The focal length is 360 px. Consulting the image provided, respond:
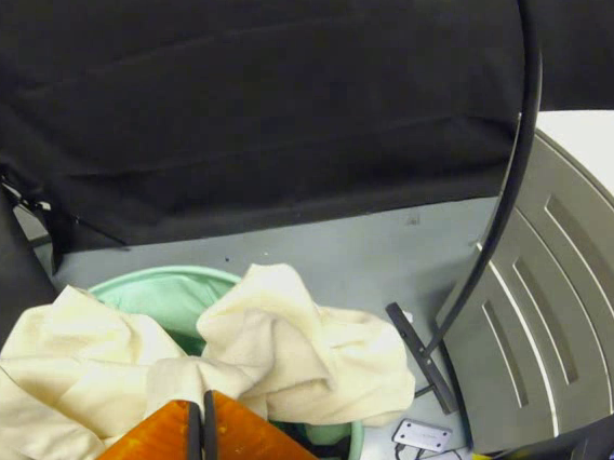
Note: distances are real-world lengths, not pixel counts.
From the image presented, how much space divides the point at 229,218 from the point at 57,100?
2.132ft

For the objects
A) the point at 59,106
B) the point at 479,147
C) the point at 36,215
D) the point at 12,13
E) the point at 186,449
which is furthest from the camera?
the point at 479,147

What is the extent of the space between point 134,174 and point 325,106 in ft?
1.88

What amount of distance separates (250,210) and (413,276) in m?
0.55

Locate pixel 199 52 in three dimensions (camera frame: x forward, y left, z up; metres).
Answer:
(0.664, 0.211, 0.465)

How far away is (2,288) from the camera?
2.086ft

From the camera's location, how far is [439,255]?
102.8 centimetres

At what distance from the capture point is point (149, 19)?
57.0 centimetres

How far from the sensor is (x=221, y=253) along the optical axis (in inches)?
40.39

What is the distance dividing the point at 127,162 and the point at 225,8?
1.795 ft

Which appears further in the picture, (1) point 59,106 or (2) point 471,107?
(2) point 471,107

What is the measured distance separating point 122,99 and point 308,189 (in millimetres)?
606

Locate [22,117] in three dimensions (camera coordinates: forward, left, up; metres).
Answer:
(0.636, 0.723, 0.364)

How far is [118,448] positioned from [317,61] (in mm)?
863

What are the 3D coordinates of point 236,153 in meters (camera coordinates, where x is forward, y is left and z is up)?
(0.903, 0.184, 0.236)

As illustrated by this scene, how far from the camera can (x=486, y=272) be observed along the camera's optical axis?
58.2 centimetres

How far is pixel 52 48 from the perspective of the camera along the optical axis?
1.756 feet

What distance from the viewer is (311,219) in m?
1.10

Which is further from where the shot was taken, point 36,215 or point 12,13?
point 36,215

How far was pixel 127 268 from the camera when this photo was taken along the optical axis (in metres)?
0.98

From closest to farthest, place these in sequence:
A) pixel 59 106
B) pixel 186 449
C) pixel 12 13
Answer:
pixel 186 449 < pixel 12 13 < pixel 59 106

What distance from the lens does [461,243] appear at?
105.2 cm

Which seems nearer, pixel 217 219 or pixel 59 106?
pixel 59 106
